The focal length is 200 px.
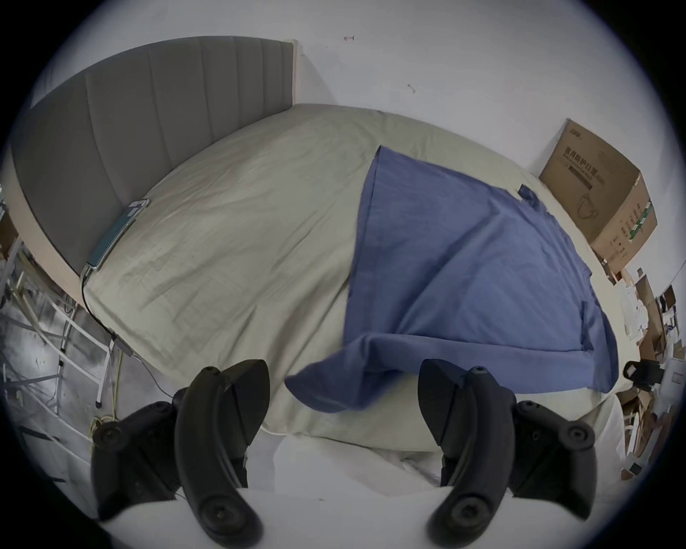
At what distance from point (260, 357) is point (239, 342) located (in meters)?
0.023

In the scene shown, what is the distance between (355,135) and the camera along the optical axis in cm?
46.0

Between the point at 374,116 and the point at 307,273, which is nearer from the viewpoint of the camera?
the point at 307,273

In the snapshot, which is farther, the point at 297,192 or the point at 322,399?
the point at 297,192

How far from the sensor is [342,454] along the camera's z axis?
10.7 cm

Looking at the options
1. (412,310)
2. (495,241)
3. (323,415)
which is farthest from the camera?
(495,241)

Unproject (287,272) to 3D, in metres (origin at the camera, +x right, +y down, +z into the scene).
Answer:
(-0.055, -0.003, 0.194)

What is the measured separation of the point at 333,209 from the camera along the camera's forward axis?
0.850ft

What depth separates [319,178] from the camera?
30.5cm

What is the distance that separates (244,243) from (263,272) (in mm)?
51

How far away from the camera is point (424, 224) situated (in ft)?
0.853

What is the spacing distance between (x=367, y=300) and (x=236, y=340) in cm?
12.1

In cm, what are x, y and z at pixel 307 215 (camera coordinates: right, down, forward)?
(-4.5, -7.5, 24.7)

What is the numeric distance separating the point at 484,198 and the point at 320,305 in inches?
15.96

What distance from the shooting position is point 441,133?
680mm

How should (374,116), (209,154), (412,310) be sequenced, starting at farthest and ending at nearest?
(374,116) > (209,154) > (412,310)

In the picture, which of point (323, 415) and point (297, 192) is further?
point (297, 192)

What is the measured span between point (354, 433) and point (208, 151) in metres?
0.615

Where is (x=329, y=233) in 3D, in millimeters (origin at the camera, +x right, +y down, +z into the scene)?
(-15, -49, 231)

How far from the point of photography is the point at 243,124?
51.1cm

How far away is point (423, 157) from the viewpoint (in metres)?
0.426

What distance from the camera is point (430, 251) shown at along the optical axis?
0.231m

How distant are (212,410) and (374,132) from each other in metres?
0.673
